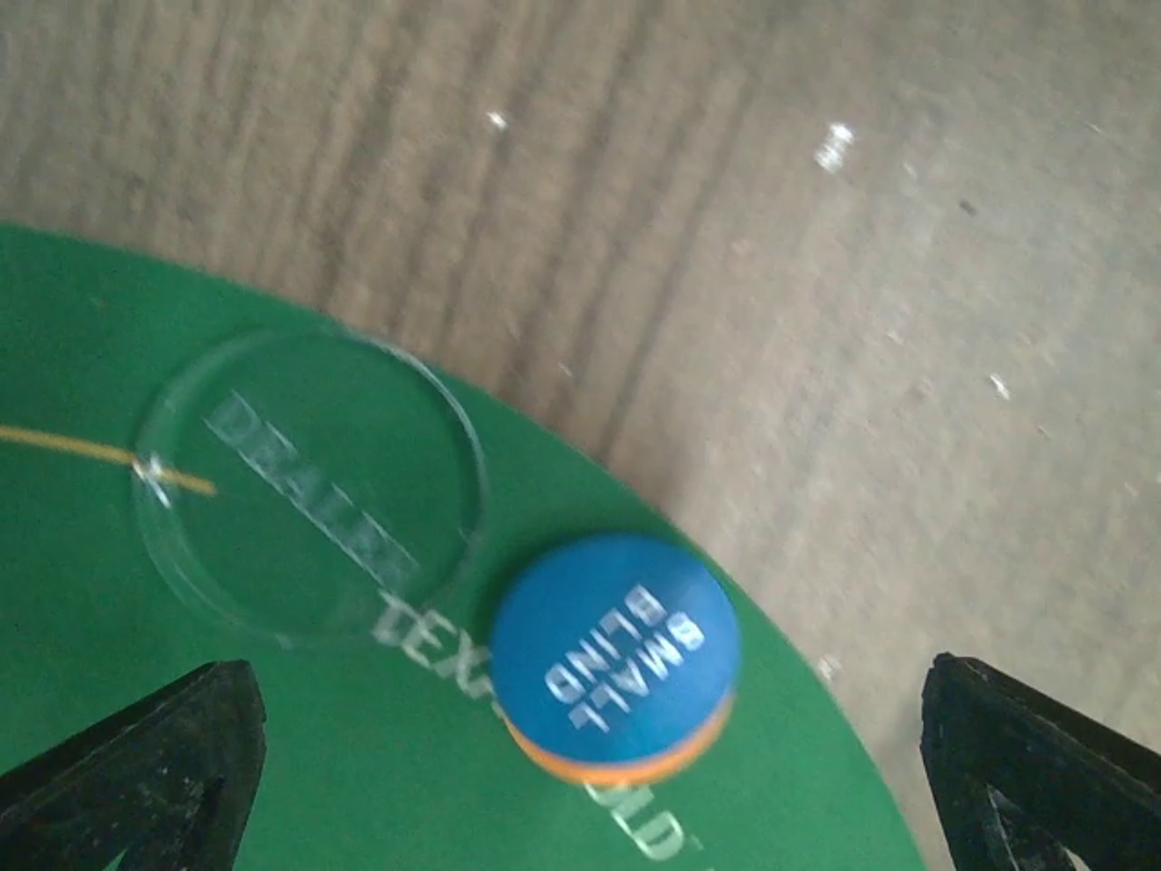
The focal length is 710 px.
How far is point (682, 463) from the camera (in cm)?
14.3
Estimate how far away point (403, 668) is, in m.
0.143
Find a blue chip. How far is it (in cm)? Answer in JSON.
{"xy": [614, 636], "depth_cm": 13.6}
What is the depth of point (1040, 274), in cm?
14.3
